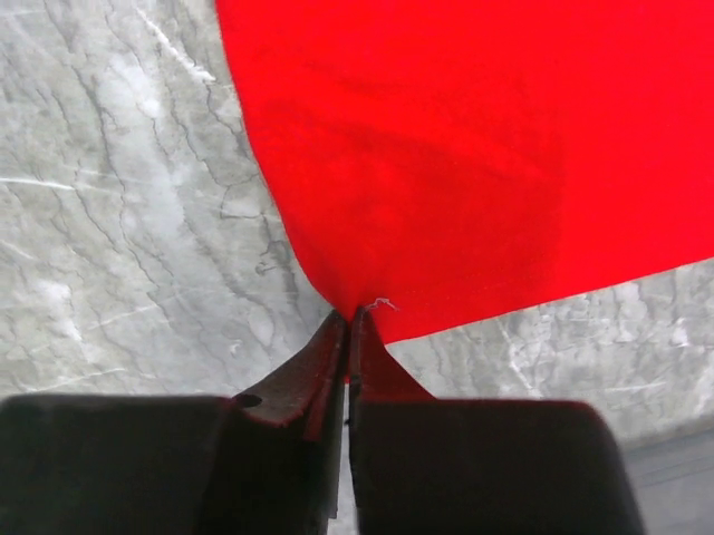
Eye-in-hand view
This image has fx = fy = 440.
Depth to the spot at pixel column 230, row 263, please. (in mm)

It's roughly 139 mm from the lens.

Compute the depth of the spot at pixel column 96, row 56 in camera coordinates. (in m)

It's about 0.108 m away.

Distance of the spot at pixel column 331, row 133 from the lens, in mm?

124 mm from the camera.

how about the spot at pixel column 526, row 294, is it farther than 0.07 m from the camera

Yes.

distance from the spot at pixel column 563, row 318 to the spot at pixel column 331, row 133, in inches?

About 4.5 in, straight-line.

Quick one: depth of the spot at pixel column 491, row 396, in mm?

Estimated at 183 mm.

